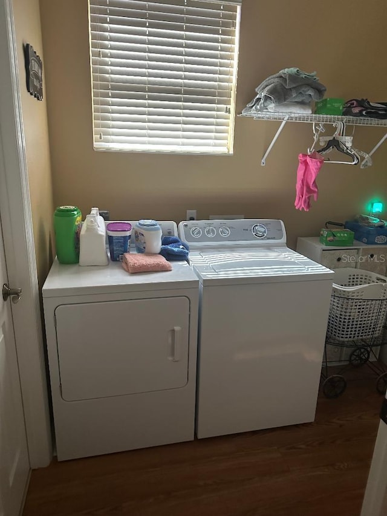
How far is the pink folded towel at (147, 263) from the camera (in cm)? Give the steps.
Edges: (122, 263), (170, 263)
Real size ≈ 23.2 cm
Size in the image = 170 − 122 = 48 px
Focal length ≈ 390 px
Distance = focal length × real size / size in the image = 390 × 23.2 / 48 = 188.5 cm
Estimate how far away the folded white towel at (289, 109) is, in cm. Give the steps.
Edges: (266, 107), (311, 109)
Real size ≈ 24.6 cm
Size in the image = √((311 − 266)² + (109 − 107)²) = 45 px
Distance = focal length × real size / size in the image = 390 × 24.6 / 45 = 213.2 cm
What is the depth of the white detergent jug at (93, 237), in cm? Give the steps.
Edges: (94, 207), (94, 266)
Real size ≈ 28.8 cm
Size in the image = 266 − 207 = 59 px
Distance = focal length × real size / size in the image = 390 × 28.8 / 59 = 190.4 cm
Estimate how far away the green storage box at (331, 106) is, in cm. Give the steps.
Edges: (315, 105), (343, 107)
Real size ≈ 16.2 cm
Size in the image = √((343 − 315)² + (107 − 105)²) = 28 px
Distance = focal length × real size / size in the image = 390 × 16.2 / 28 = 225.6 cm
